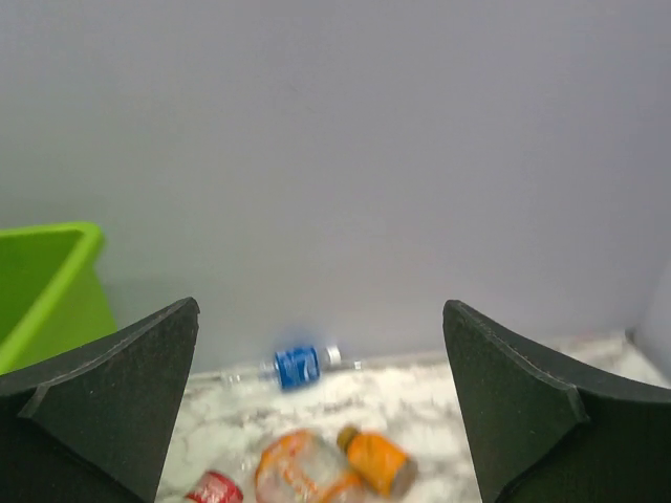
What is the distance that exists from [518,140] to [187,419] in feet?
2.226

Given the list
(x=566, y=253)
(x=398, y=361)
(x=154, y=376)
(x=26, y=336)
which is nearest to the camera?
(x=154, y=376)

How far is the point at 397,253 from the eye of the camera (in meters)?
0.664

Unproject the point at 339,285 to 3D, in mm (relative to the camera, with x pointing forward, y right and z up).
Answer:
(691, 0, -48)

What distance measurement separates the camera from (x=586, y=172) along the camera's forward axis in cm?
60.9

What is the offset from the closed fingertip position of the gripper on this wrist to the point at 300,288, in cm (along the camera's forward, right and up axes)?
(54.0, -5.8, -3.5)

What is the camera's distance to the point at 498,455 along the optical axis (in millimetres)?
100

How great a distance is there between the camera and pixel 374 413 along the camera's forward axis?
683 millimetres

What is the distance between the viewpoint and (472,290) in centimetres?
71.7

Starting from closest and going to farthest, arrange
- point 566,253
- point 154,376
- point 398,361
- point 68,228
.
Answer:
point 154,376, point 68,228, point 566,253, point 398,361

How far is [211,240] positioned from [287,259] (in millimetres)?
121

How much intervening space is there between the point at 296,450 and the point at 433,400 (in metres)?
0.251

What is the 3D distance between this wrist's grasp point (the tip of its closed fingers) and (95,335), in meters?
0.419

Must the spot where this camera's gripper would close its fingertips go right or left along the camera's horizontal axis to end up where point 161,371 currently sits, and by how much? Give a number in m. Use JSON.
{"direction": "left", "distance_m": 0.044}

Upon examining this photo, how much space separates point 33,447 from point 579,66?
64.8 centimetres

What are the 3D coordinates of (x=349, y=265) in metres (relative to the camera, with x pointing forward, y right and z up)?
(0.671, 0.017, -0.015)

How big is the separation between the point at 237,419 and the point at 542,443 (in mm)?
683

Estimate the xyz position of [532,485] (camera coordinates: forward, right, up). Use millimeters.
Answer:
(84, 40, -47)

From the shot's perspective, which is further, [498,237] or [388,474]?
[498,237]

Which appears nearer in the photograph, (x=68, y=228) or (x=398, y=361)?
(x=68, y=228)

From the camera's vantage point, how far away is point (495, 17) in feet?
1.611

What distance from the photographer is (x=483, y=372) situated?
10.9 cm

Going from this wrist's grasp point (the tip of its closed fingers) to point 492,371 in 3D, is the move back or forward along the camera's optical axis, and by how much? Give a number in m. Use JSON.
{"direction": "back", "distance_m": 0.046}

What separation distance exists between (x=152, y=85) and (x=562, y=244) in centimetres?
65.6

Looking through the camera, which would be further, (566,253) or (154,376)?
(566,253)

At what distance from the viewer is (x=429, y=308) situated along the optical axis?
73.3cm

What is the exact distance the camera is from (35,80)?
0.491 m
